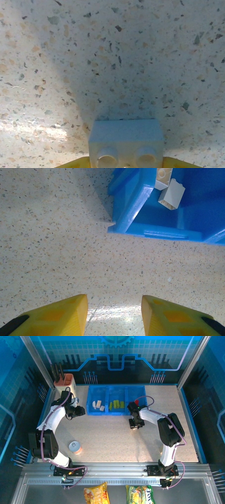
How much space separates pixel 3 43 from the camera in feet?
0.288

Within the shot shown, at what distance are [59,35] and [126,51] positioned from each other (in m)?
0.030

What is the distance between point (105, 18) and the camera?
0.083 meters

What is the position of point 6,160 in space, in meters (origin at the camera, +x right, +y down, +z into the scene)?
(-0.058, 0.042, 0.106)

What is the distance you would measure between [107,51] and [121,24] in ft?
0.041

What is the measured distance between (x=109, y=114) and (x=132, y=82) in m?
0.020

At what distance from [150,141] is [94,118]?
0.031 meters

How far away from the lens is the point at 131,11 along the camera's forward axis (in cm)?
8.2

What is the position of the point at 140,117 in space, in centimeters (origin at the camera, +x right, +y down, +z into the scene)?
(1.4, 1.7, 9.5)

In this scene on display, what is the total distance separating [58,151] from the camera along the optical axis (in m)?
0.103

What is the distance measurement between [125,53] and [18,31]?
0.047 m

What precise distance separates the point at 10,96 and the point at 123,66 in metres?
0.056

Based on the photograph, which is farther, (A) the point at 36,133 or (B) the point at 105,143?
(A) the point at 36,133

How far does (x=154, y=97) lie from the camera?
9.2 centimetres

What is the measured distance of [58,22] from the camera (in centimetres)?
8.4

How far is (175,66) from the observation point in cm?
8.7

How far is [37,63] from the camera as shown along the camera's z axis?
0.294 ft

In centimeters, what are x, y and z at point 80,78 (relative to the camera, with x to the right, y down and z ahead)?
(-1.4, -0.3, 9.1)

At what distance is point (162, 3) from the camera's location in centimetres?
8.0
